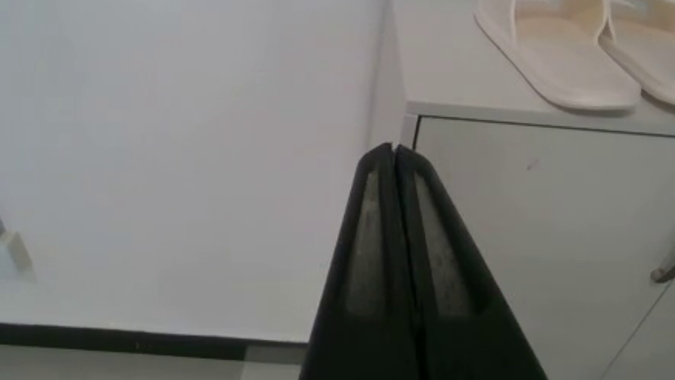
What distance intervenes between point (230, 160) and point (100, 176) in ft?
0.588

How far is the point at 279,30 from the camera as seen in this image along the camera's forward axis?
560 mm

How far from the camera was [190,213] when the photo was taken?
715mm

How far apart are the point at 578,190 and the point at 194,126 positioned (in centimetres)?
45.8

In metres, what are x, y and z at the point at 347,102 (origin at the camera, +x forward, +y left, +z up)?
(0.607, -0.011, 0.107)

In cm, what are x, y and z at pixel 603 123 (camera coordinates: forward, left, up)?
(31.5, -17.1, 4.3)

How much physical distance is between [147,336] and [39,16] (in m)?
0.548

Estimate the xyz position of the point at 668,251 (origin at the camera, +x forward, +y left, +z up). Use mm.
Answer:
(387, -262, -49)

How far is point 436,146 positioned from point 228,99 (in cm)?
35.8

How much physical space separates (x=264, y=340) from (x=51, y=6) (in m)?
0.605

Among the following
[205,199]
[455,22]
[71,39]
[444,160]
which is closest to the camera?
[444,160]

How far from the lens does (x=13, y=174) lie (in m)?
0.682

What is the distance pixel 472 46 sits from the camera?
37.8 cm

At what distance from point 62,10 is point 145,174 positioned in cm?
22.2

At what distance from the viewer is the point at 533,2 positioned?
0.379 metres

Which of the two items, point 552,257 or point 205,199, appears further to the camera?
point 205,199

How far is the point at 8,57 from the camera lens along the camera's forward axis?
1.912 ft

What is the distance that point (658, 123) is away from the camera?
0.318 metres

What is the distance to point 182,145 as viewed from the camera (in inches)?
25.56

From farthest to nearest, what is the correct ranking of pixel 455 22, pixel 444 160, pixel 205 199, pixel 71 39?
pixel 205 199
pixel 71 39
pixel 455 22
pixel 444 160

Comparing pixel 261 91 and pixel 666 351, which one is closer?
pixel 666 351

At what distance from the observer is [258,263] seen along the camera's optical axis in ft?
2.542

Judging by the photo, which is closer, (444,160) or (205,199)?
(444,160)
